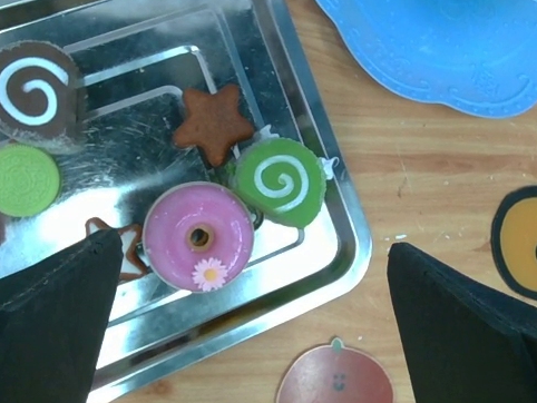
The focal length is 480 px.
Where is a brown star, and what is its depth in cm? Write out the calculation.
Position in the image: (214, 124)
Edge pixels: (173, 132), (251, 120)
Span in the image = √((251 − 173)² + (132 − 120)²) = 79 px
True span ≈ 5.1 cm
Distance from the camera = focal length × true span / span in the image = 480 × 5.1 / 79 = 31.0 cm
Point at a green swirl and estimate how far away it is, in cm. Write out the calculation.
Position in the image: (280, 180)
Edge pixels: (245, 153), (321, 207)
Span in the image = √((321 − 245)² + (207 − 153)²) = 93 px
True span ≈ 5.8 cm
Distance from the camera = focal length × true span / span in the image = 480 × 5.8 / 93 = 29.9 cm
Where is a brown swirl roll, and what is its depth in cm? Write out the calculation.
Position in the image: (33, 92)
Edge pixels: (27, 40), (27, 140)
Span in the image = 140 − 40 = 100 px
True span ≈ 5.7 cm
Distance from the camera = focal length × true span / span in the image = 480 × 5.7 / 100 = 27.4 cm
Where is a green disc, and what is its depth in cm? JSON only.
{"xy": [20, 180], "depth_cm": 29.0}
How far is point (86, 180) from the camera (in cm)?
30.7
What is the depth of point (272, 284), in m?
0.33
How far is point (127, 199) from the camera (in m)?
0.31
